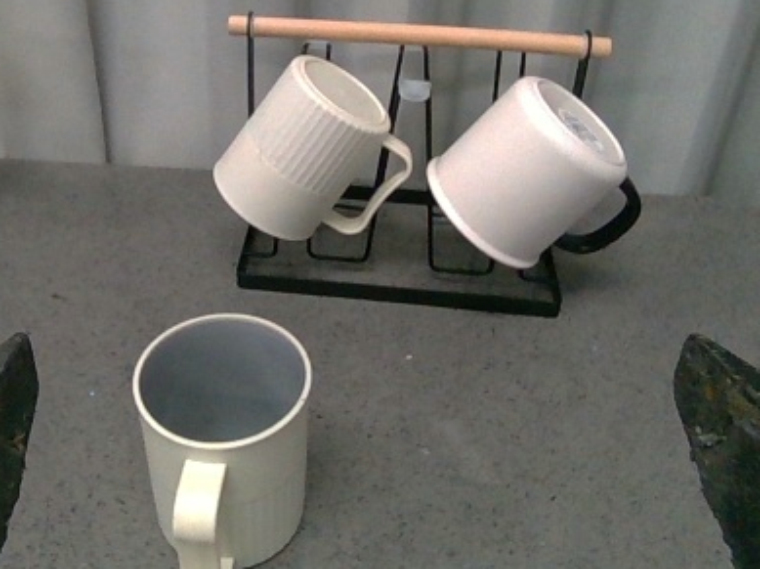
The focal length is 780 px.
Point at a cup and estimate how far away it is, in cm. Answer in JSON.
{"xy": [225, 454], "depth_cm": 32.2}
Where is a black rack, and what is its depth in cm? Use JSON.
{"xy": [403, 268], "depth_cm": 57.6}
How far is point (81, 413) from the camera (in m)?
0.460
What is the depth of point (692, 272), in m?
0.577
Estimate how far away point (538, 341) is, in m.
0.514
